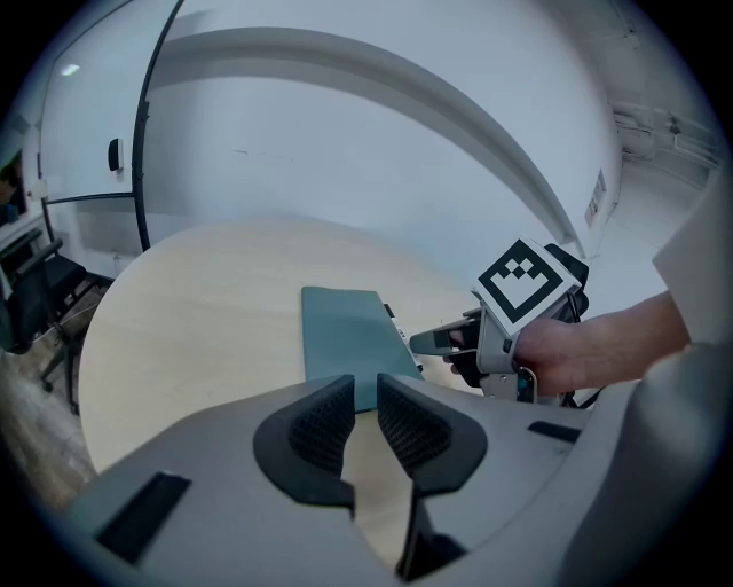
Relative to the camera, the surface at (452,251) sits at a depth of 105.7 centimetres.
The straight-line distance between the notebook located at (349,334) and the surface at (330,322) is 3.7 centimetres.
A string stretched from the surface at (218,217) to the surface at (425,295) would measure 100.6 centimetres.
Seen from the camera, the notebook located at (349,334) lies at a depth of 26.8 centimetres.
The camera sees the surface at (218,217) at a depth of 66.9 centimetres.
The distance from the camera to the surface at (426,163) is 72.1 centimetres.
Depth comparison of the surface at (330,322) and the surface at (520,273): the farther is the surface at (330,322).
